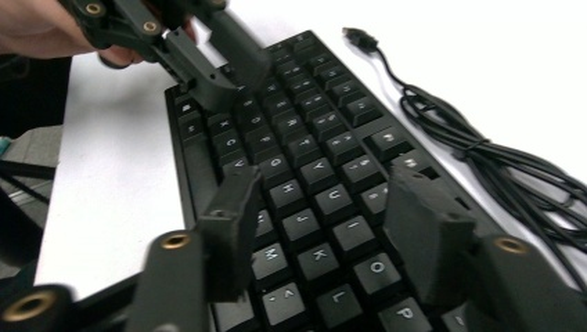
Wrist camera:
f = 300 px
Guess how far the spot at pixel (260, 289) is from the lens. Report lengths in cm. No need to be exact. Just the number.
12
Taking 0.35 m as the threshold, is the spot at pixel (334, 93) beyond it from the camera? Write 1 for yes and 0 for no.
0
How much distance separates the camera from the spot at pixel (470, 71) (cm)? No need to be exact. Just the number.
21
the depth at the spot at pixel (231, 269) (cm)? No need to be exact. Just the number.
7
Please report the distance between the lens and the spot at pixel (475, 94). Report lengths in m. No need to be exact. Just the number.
0.19
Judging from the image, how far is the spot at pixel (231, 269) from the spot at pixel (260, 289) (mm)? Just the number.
65
